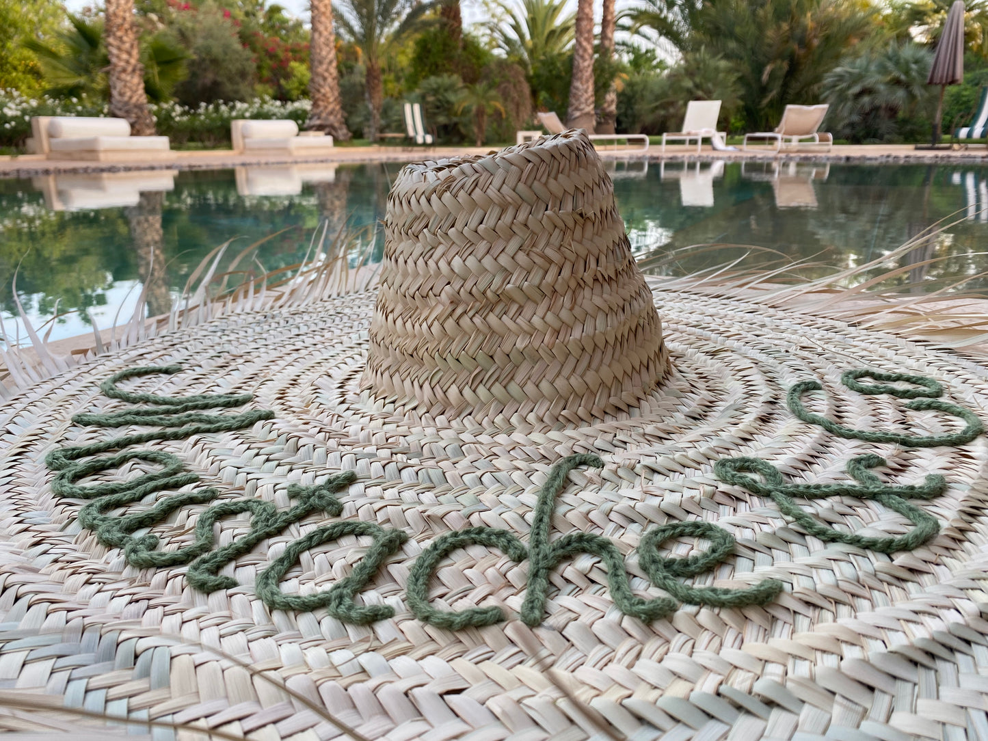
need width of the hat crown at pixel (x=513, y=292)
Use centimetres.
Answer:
18
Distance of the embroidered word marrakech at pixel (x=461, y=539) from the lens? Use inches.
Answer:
19
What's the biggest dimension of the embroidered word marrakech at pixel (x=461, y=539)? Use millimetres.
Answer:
466
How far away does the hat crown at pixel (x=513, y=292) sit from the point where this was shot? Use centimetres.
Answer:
53
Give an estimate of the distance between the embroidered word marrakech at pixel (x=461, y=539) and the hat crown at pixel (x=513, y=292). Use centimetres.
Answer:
14
